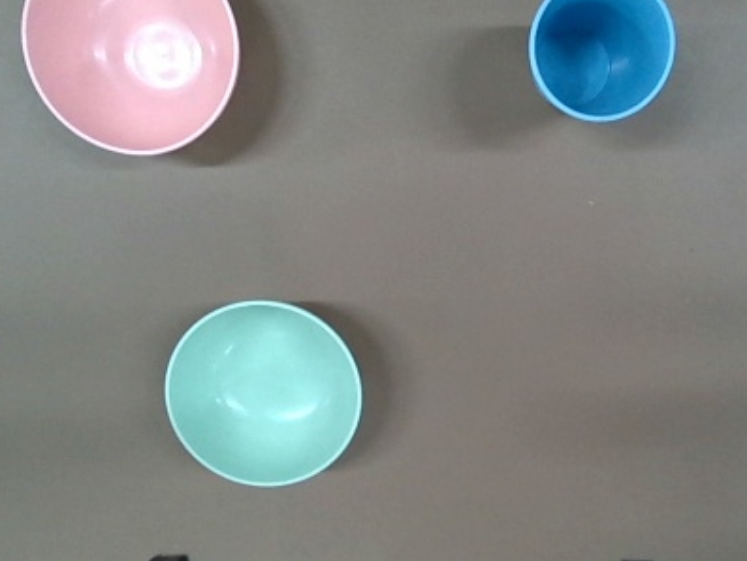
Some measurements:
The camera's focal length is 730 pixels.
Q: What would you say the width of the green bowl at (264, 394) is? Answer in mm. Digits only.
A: 135
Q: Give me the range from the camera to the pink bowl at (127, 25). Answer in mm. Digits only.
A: 487
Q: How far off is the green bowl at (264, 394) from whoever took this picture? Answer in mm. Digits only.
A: 552
